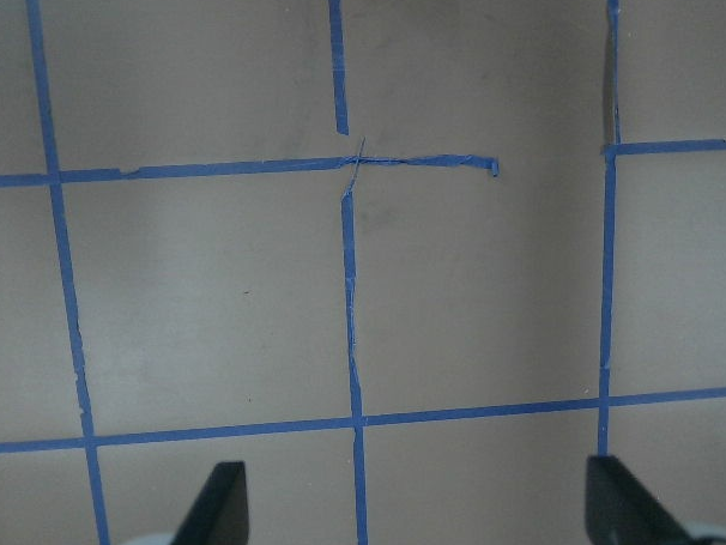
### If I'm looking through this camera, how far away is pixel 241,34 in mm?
It's roughly 460 millimeters from the lens.

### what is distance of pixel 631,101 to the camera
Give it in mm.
487 millimeters.

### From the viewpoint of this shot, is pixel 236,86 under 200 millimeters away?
No.

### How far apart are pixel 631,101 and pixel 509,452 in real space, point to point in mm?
Around 343 millimeters.

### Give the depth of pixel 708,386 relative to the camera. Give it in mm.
Around 537 millimeters.

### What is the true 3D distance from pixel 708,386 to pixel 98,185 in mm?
595 millimeters

